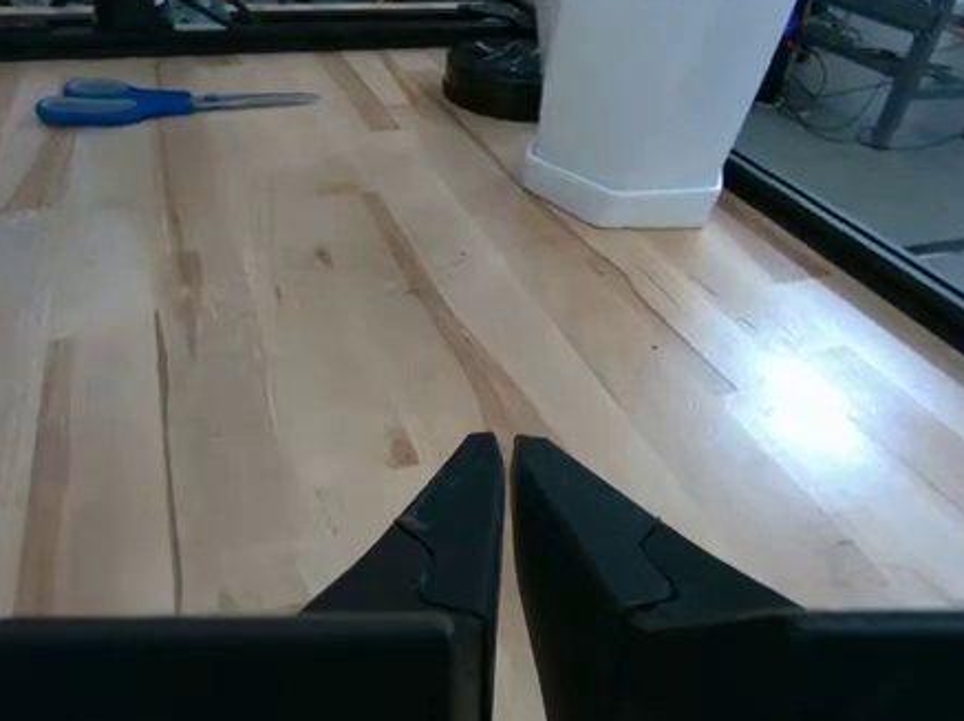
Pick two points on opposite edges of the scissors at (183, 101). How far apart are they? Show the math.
Actual span ~ 18.9 cm
Endpoints: (38, 101), (312, 101)
Apparent span = 312 - 38 = 274 px
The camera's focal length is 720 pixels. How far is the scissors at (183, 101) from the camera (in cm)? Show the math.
Depth = focal length * actual span / apparent span = 720 * 18.9 / 274 = 49.7 cm
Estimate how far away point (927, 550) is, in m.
0.24
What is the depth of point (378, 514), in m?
0.24
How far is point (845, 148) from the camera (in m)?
2.56
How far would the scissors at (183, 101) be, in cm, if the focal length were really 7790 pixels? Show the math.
Depth = focal length * actual span / apparent span = 7790 * 18.9 / 274 = 537.3 cm
